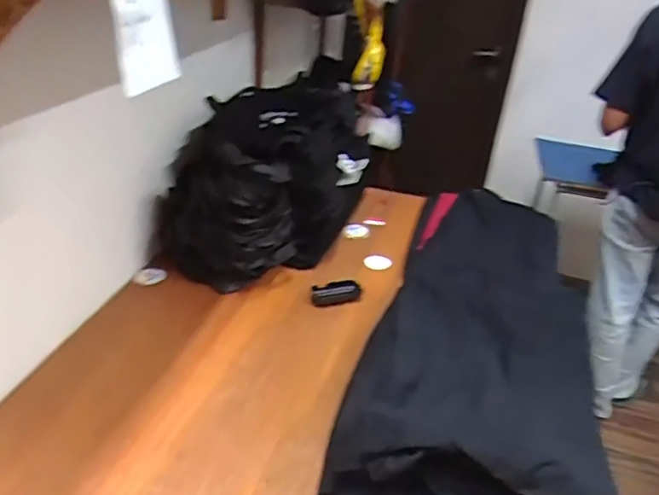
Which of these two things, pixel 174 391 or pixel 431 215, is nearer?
pixel 174 391

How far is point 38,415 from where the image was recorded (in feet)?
2.768

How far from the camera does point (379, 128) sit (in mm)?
2083

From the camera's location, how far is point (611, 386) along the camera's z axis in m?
2.042

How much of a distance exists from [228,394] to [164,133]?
1.915 ft

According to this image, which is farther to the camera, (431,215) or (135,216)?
(431,215)

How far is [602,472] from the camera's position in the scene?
0.699 meters

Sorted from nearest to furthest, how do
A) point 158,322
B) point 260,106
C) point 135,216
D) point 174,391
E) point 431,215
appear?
point 174,391 → point 158,322 → point 135,216 → point 260,106 → point 431,215

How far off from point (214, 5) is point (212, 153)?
1.509ft

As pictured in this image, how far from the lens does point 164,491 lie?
76.2cm

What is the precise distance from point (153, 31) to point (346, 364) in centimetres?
66.3

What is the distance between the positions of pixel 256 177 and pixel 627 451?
166.2 centimetres

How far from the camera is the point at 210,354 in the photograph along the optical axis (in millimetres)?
1002

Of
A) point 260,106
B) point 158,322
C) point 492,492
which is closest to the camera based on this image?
point 492,492

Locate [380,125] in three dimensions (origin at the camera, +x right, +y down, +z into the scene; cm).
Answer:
(18.6, -44.3, 207.9)

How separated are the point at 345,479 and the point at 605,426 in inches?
65.58

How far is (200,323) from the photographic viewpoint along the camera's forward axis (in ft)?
3.474

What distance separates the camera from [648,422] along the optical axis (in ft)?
6.819

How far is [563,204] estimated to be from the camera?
1.976 metres

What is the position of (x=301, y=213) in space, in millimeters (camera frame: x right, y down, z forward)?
(-59, -71, 1204)

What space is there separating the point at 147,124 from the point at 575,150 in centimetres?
162.7

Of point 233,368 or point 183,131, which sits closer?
point 233,368

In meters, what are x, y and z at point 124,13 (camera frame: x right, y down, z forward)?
(-0.181, -0.207, 0.505)
